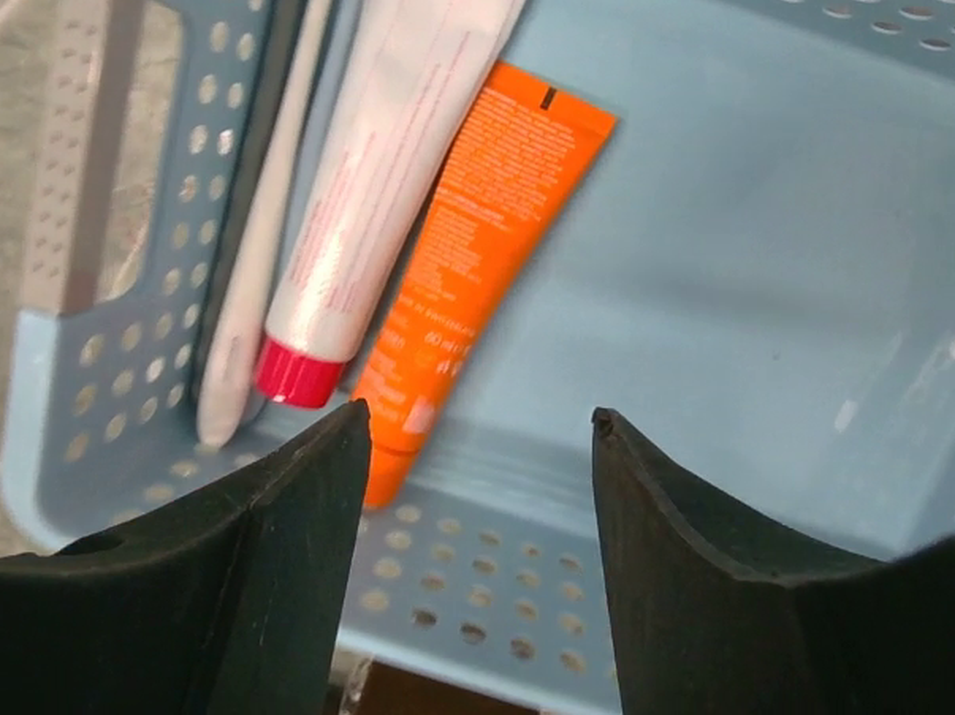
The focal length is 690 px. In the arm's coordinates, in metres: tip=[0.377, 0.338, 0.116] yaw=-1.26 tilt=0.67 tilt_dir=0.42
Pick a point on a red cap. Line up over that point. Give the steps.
Red cap: pixel (300, 375)
Where the gripper would land: (513, 328)
Error right in the picture: about -0.067 m
Error up in the picture: about -0.010 m
Picture right, in the arm's axes = (cos(yaw), sin(yaw)) = (cos(-1.26), sin(-1.26)) = (0.306, -0.952)
Picture up, in the arm's axes = (-sin(yaw), cos(yaw)) = (0.952, 0.306)
Move = error right * picture right + error up * picture up = -0.067 * (0.306, -0.952) + (-0.010) * (0.952, 0.306) = (-0.030, 0.061) m
Target = tip + move = (0.377, 0.338) + (-0.030, 0.061) = (0.347, 0.399) m
Length of the move = sqrt((-0.030)^2 + 0.061^2) = 0.068 m
Lined up before moving (within 0.02 m)? 0.068 >= 0.02, so no
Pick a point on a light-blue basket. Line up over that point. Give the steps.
Light-blue basket: pixel (802, 193)
Where the gripper would land: (513, 328)
Error right in the picture: about 0.096 m
Error up in the picture: about 0.047 m
Picture right, in the arm's axes = (cos(yaw), sin(yaw)) = (cos(-1.26), sin(-1.26)) = (0.306, -0.952)
Picture up, in the arm's axes = (-sin(yaw), cos(yaw)) = (0.952, 0.306)
Move = error right * picture right + error up * picture up = 0.096 * (0.306, -0.952) + 0.047 * (0.952, 0.306) = (0.074, -0.077) m
Target = tip + move = (0.377, 0.338) + (0.074, -0.077) = (0.451, 0.261) m
Length of the move = sqrt(0.074^2 + (-0.077)^2) = 0.107 m
Lined up before moving (within 0.02 m)? 0.107 >= 0.02, so no
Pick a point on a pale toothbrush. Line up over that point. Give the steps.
Pale toothbrush: pixel (263, 225)
Where the gripper would land: (513, 328)
Error right in the picture: about -0.080 m
Error up in the picture: about 0.038 m
Picture right, in the arm's axes = (cos(yaw), sin(yaw)) = (cos(-1.26), sin(-1.26)) = (0.306, -0.952)
Picture up, in the arm's axes = (-sin(yaw), cos(yaw)) = (0.952, 0.306)
Move = error right * picture right + error up * picture up = -0.080 * (0.306, -0.952) + 0.038 * (0.952, 0.306) = (0.012, 0.088) m
Target = tip + move = (0.377, 0.338) + (0.012, 0.088) = (0.389, 0.426) m
Length of the move = sqrt(0.012^2 + 0.088^2) = 0.089 m
Lined up before moving (within 0.02 m)? 0.089 >= 0.02, so no
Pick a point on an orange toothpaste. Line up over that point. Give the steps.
Orange toothpaste: pixel (485, 257)
Where the gripper would land: (513, 328)
Error right in the picture: about -0.007 m
Error up in the picture: about 0.027 m
Picture right, in the arm's axes = (cos(yaw), sin(yaw)) = (cos(-1.26), sin(-1.26)) = (0.306, -0.952)
Picture up, in the arm's axes = (-sin(yaw), cos(yaw)) = (0.952, 0.306)
Move = error right * picture right + error up * picture up = -0.007 * (0.306, -0.952) + 0.027 * (0.952, 0.306) = (0.024, 0.015) m
Target = tip + move = (0.377, 0.338) + (0.024, 0.015) = (0.401, 0.353) m
Length of the move = sqrt(0.024^2 + 0.015^2) = 0.028 m
Lined up before moving (within 0.02 m)? 0.028 >= 0.02, so no
